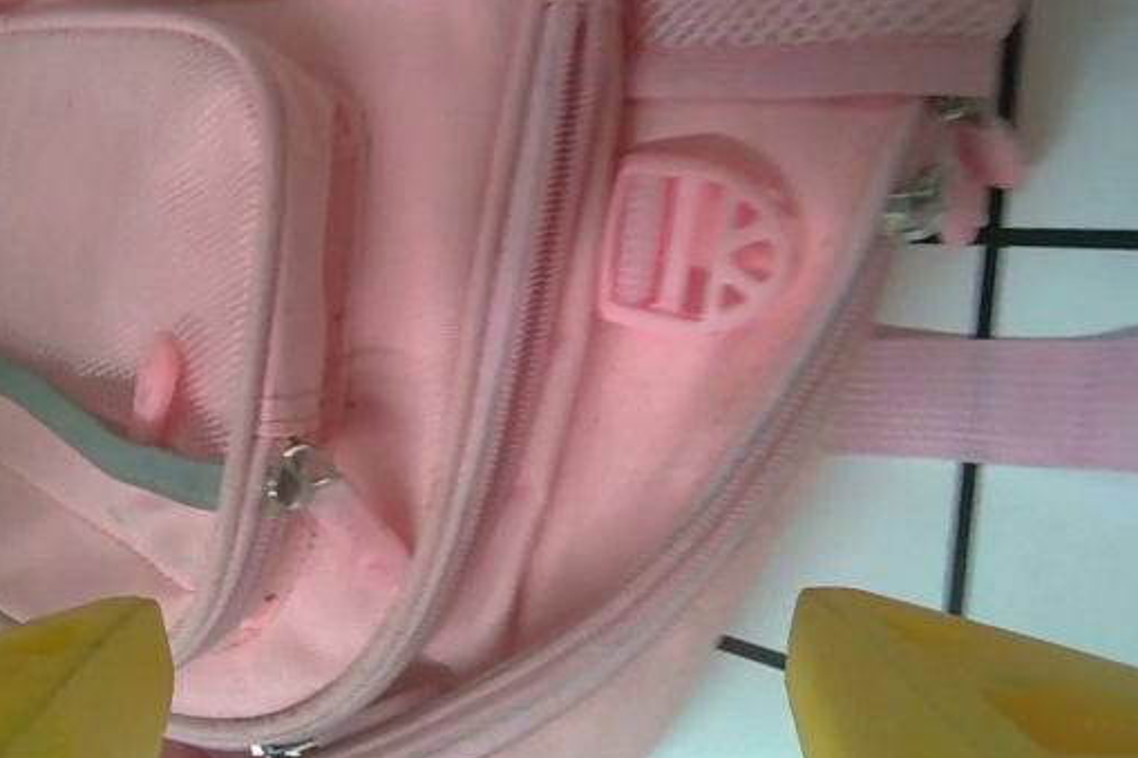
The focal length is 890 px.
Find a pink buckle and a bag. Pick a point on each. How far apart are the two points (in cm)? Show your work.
Pink buckle: at (698, 249), depth ≈ 16.3 cm
Bag: at (381, 302), depth ≈ 17.6 cm
Offset across the image ≈ 6.0 cm
Depth offset = 17.6 - 16.3 = 1.3 cm
Distance = √(offset across the image² + depth offset²) = √(6.0² + 1.3²) = 6.1 cm
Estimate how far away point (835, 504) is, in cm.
19.8
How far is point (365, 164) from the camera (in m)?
0.178
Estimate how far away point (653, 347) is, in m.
0.177
